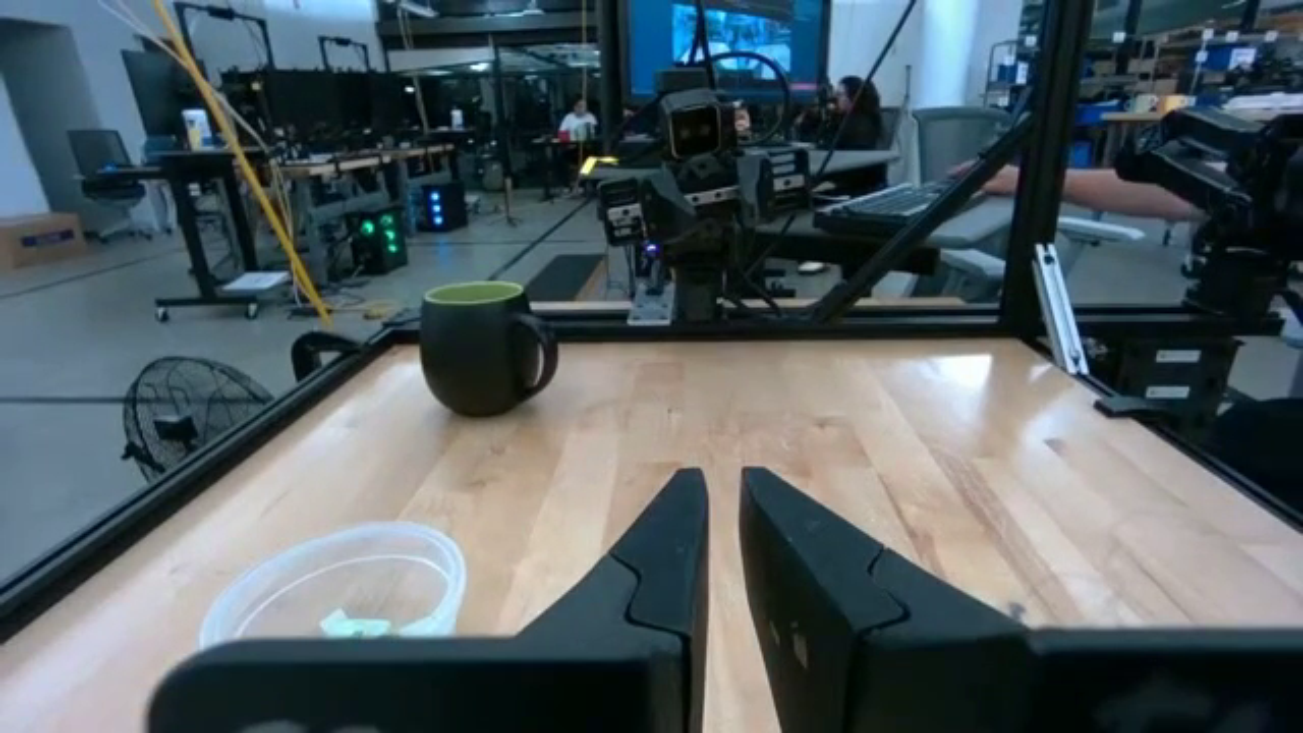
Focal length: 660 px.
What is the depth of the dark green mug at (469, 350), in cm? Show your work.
Physical span ≈ 11.3 cm
Opposite edges: (422, 354), (554, 343)
Span in pixels = sqrt((554 - 422)^2 + (354 - 343)^2) = 132 px
Distance from the camera = focal length * physical span / span in pixels = 660 * 11.3 / 132 = 56.5 cm
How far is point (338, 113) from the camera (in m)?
3.842
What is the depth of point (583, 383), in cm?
64.9
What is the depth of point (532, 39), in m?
4.817
